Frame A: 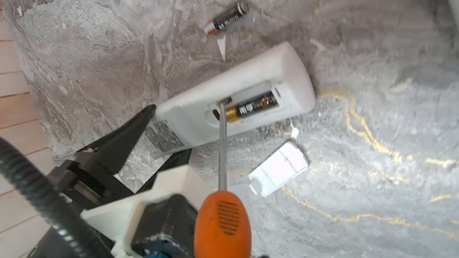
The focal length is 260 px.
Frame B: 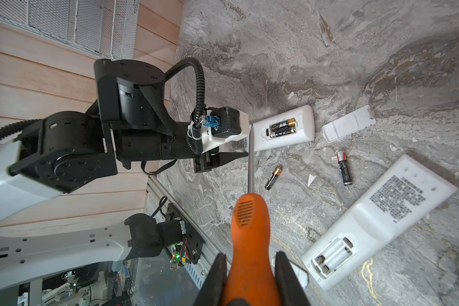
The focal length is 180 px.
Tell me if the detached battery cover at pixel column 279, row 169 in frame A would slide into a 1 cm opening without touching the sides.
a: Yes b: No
b: No
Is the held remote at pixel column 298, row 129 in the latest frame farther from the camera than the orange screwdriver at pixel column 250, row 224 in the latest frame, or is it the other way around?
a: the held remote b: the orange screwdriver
a: the held remote
